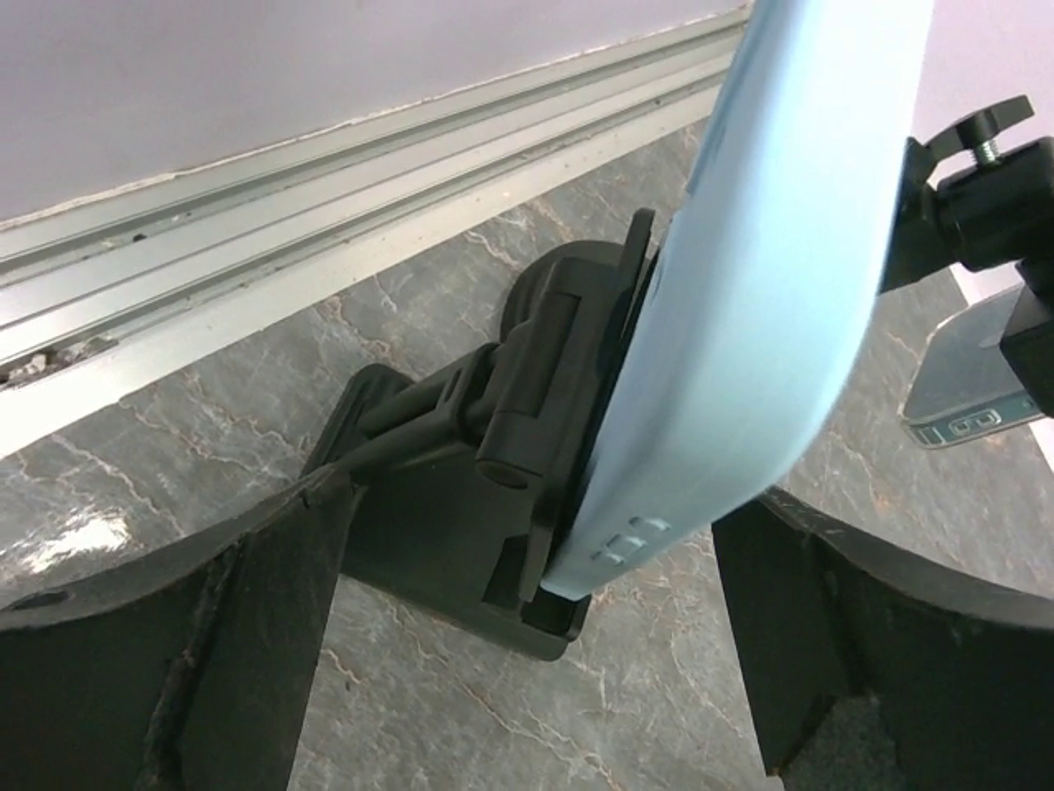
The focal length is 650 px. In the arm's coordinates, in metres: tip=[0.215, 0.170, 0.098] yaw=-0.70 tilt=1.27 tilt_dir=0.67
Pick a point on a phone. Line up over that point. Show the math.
Phone: pixel (967, 396)
Spot straight below the gripper: (401, 519)
Offset right in the picture: about 0.112 m
Offset up in the picture: about 0.027 m
Picture right, in the arm's axes = (cos(yaw), sin(yaw)) = (cos(-0.70), sin(-0.70)) = (0.765, -0.644)
Picture up, in the arm's axes = (-sin(yaw), cos(yaw)) = (0.644, 0.765)
Move = offset right * picture right + offset up * picture up = 0.112 * (0.765, -0.644) + 0.027 * (0.644, 0.765) = (0.103, -0.051) m
New position = tip + move = (0.215, 0.170) + (0.103, -0.051) = (0.318, 0.119) m
Distance to move = sqrt(0.103^2 + (-0.051)^2) = 0.115 m
Lined up to begin with (within 0.02 m)? 0.115 >= 0.02, so no
